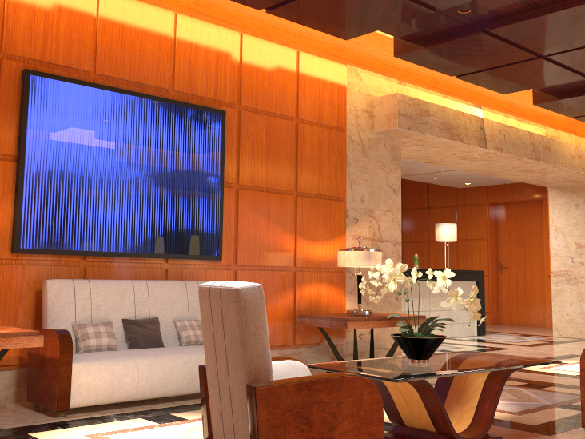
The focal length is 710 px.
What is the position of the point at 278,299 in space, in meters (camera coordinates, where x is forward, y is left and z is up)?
(7.29, 0.14, -0.82)

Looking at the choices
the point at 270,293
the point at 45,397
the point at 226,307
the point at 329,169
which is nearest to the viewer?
the point at 226,307

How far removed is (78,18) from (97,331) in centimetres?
261

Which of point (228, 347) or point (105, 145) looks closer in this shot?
point (228, 347)

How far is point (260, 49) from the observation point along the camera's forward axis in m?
7.29

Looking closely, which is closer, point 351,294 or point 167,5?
point 167,5

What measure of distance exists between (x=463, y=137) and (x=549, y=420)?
15.6 ft

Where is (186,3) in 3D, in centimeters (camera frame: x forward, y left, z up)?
(670, 102, 207)

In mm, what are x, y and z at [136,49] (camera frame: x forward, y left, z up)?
(6262, 1401, 1518)

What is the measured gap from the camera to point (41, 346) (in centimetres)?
466

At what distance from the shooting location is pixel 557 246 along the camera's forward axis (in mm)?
13223

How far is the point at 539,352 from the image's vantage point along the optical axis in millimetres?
10024

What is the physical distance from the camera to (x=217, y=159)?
6770 millimetres

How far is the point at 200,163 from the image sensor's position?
6.63 meters

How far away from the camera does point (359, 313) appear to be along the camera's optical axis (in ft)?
23.4

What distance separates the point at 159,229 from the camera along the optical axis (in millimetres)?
6287

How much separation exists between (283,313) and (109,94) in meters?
2.84

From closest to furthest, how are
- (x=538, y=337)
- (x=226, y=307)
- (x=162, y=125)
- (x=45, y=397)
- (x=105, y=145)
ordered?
(x=226, y=307) → (x=45, y=397) → (x=105, y=145) → (x=162, y=125) → (x=538, y=337)

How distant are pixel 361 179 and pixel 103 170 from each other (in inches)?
134

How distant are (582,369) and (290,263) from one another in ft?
11.0

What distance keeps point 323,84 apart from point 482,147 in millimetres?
2778

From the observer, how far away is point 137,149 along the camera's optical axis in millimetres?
6171

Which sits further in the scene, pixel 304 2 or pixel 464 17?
pixel 464 17
